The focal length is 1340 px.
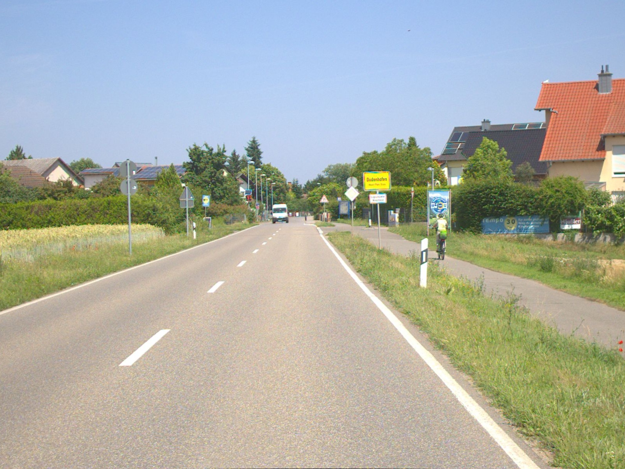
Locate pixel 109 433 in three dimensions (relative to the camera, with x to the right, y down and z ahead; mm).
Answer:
(-1390, 1349, 9152)

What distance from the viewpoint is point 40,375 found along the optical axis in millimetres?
12535

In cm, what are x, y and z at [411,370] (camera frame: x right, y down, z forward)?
(93, 127, 1261)

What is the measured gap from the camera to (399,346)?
1502 centimetres

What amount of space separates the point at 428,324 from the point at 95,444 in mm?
9226

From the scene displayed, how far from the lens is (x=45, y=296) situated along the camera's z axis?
981 inches

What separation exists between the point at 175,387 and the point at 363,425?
2554mm

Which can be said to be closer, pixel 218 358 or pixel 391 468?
pixel 391 468

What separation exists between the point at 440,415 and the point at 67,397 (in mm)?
3103

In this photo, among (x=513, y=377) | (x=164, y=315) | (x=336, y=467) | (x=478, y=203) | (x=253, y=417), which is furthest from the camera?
(x=478, y=203)

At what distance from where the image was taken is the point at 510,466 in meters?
7.94

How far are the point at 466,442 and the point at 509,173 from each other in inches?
2718

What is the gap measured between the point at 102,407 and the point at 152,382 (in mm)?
1493

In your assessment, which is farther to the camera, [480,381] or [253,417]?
[480,381]

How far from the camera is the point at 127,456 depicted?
27.4ft

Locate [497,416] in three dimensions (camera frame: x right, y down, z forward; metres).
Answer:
(1.36, 1.33, 9.82)

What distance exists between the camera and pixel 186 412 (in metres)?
10.1

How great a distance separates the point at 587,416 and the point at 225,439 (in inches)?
93.3

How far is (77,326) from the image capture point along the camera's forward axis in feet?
59.5

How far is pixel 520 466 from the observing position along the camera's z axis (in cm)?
789

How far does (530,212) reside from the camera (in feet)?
247

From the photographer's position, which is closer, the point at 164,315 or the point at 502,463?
the point at 502,463

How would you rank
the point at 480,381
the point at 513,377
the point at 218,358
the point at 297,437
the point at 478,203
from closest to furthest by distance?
the point at 297,437 → the point at 513,377 → the point at 480,381 → the point at 218,358 → the point at 478,203
